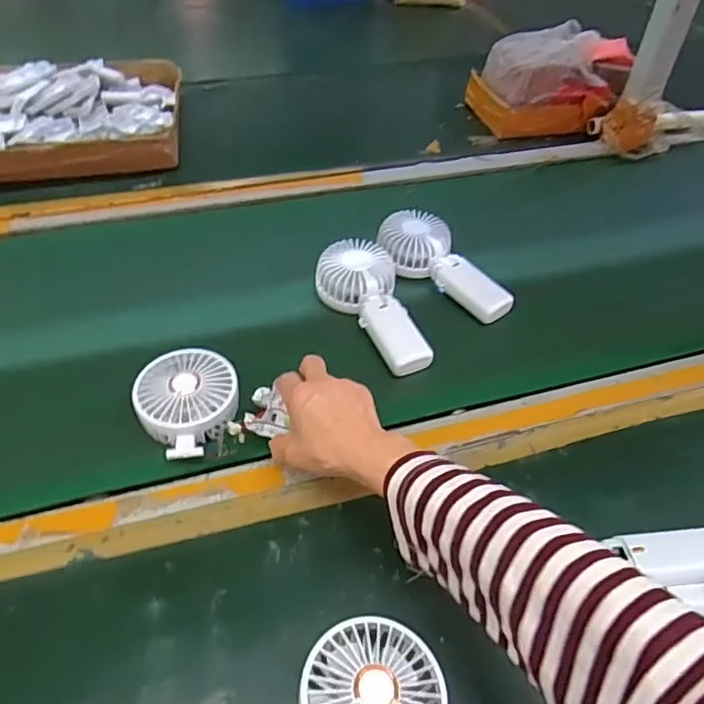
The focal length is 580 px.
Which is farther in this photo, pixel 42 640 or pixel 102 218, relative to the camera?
pixel 102 218

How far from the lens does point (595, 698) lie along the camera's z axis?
273mm

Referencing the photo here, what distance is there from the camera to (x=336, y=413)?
434 millimetres

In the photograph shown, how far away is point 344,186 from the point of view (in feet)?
2.732

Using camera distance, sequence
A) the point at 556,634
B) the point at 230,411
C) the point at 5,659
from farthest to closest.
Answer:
the point at 230,411 > the point at 5,659 > the point at 556,634

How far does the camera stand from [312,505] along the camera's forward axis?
0.471 meters

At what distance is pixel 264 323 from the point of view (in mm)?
665

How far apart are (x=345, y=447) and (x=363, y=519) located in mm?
82

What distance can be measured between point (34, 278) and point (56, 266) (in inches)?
1.20

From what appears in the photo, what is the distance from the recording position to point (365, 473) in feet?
1.328

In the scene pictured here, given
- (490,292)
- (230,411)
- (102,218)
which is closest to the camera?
(230,411)

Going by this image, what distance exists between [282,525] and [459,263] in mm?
364

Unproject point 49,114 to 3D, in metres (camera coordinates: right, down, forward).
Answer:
(-0.467, -0.367, 0.894)

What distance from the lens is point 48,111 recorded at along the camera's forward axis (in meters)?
0.897

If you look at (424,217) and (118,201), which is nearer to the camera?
(424,217)

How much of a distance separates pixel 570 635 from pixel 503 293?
41.5cm

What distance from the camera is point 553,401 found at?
0.556 m

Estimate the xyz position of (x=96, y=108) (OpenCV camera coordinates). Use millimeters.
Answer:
(-403, -384, 914)

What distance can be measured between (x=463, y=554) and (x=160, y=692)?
22.2cm

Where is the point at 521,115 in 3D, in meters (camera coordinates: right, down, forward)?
(0.281, -0.391, 0.961)

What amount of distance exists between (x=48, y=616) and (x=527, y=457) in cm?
39.7

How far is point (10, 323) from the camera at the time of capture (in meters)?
0.717

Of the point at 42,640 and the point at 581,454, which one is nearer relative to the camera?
the point at 42,640
